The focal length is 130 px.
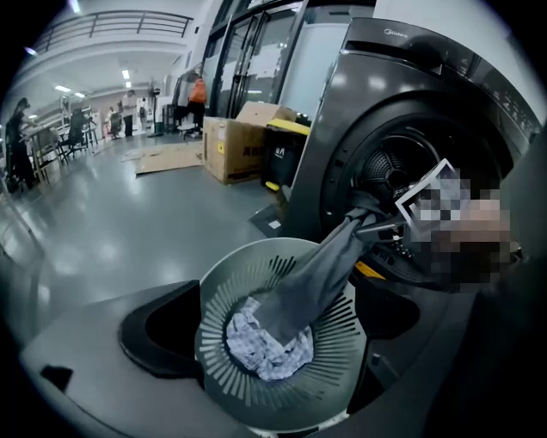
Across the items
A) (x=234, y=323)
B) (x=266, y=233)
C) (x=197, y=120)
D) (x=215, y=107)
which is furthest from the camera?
(x=197, y=120)

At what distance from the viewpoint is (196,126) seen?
213.9 cm

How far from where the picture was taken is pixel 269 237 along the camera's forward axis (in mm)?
680

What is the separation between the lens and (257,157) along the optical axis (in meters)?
1.060

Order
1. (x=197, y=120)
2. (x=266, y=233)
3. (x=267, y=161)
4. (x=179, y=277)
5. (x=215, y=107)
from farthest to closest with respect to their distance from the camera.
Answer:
(x=197, y=120), (x=215, y=107), (x=267, y=161), (x=266, y=233), (x=179, y=277)

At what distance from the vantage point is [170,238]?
0.516 metres

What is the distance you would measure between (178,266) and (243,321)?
32.6cm

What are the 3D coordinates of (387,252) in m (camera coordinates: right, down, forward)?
(0.300, 0.090, 0.271)

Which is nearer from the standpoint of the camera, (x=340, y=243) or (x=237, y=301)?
(x=340, y=243)

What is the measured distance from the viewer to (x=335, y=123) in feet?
0.691

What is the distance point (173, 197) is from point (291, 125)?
0.893m

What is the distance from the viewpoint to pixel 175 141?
5.894 feet

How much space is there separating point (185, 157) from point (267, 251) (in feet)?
5.318

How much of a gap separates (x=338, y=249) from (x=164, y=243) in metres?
0.668

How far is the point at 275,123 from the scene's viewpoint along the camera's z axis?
0.772 m

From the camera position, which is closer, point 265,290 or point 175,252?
point 265,290

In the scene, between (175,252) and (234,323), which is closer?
(234,323)

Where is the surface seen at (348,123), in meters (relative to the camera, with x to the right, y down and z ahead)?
(0.143, -0.184, 0.195)

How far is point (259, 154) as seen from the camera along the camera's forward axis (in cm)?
106.0

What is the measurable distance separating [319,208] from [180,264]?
21.49 inches

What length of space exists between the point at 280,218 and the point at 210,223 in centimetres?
40.4

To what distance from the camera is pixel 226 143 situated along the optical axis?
797 millimetres

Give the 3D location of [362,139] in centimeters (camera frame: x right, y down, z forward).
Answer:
(17.1, -15.4, 19.8)
